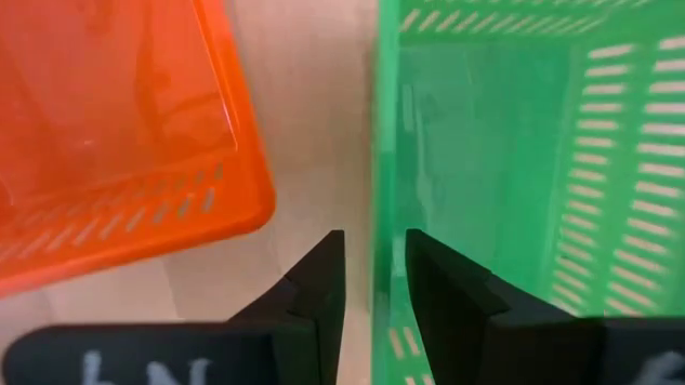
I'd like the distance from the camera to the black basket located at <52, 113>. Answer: I can't find the black basket in this picture.
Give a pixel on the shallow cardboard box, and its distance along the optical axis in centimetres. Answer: This photo doesn't show any shallow cardboard box.
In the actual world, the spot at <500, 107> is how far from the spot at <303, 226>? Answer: ~10 cm
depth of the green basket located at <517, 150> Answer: ~16 cm
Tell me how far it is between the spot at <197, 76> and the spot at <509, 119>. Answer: ~13 cm
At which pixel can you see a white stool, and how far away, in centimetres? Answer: I can't tell, because I don't see any white stool.
